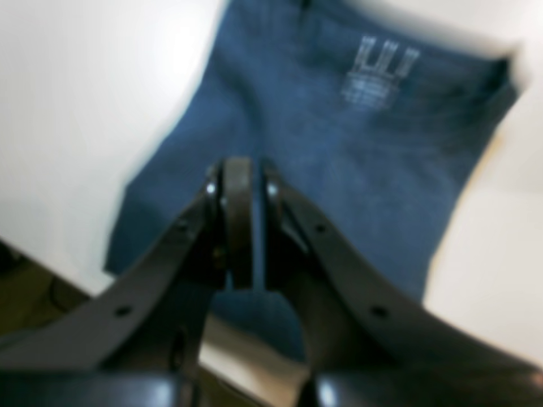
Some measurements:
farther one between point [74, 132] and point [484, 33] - point [484, 33]
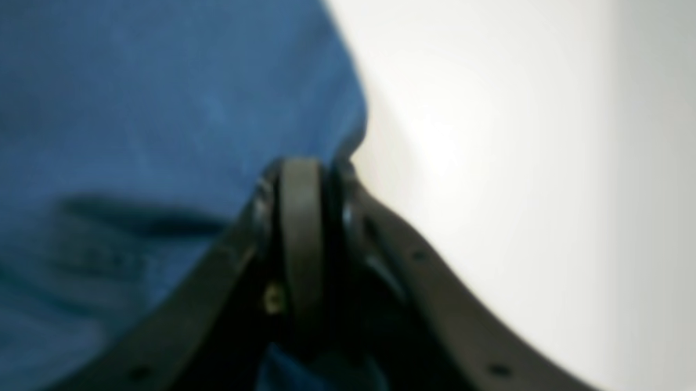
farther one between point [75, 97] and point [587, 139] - point [587, 139]
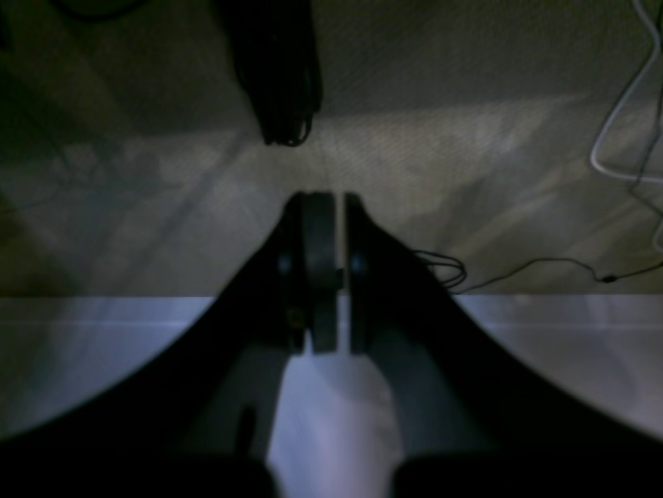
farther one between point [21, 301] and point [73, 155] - point [21, 301]
